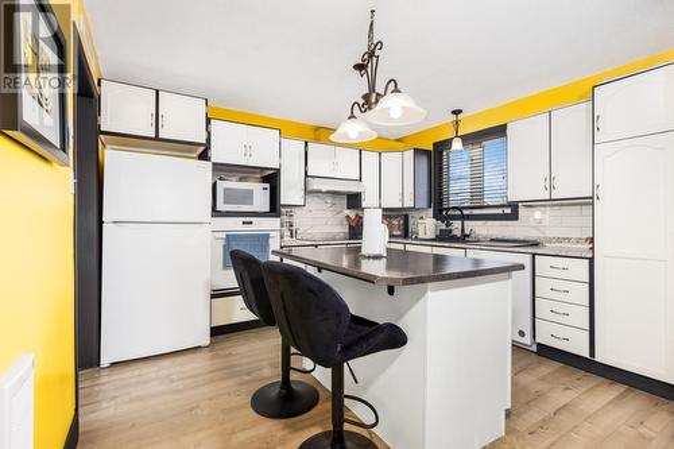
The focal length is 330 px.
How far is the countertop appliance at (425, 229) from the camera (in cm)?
458.2
